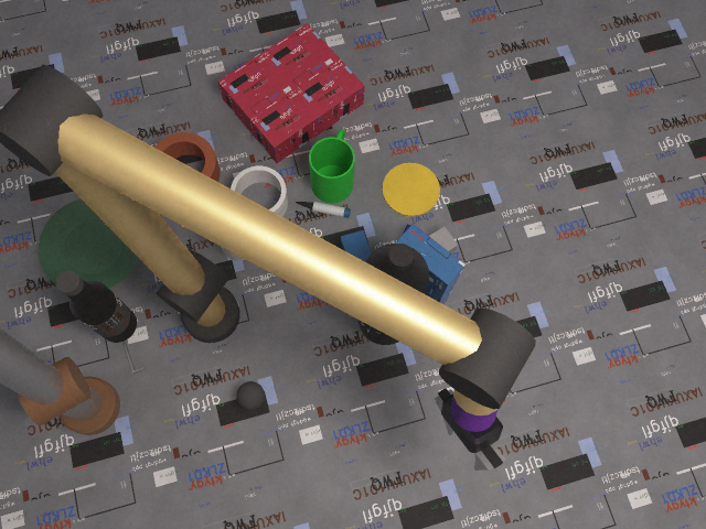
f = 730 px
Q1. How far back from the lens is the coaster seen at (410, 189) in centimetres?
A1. About 125.0 cm

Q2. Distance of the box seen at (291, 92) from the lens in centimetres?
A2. About 124.1 cm

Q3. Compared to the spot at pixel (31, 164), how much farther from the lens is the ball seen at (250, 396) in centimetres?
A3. About 40.9 cm

